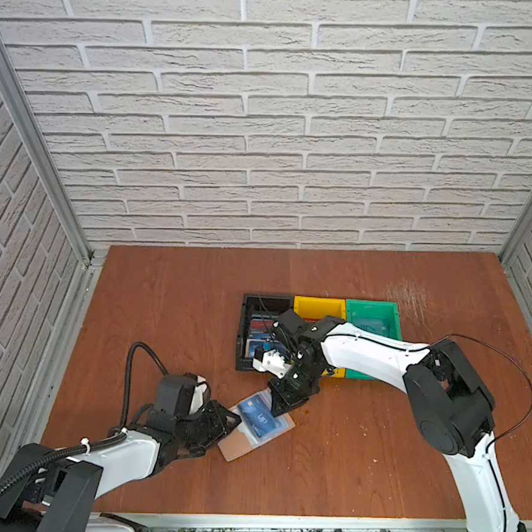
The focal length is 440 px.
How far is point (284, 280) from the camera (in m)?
1.197
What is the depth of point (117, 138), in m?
1.014
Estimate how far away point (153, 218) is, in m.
1.191
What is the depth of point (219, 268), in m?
1.223
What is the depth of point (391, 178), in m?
1.106
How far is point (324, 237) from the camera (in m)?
1.248
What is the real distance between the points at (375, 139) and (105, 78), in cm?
59.9
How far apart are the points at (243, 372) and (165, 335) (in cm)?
22.5
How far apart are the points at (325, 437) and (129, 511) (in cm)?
39.8
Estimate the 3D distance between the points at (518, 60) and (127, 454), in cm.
101.7
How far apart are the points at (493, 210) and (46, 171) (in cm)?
113.3
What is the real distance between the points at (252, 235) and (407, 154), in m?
0.455
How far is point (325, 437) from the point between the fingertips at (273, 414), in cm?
11.7
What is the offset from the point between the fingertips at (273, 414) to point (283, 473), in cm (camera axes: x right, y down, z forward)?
2.0, 10.0, -6.4
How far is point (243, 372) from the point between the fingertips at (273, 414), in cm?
12.2
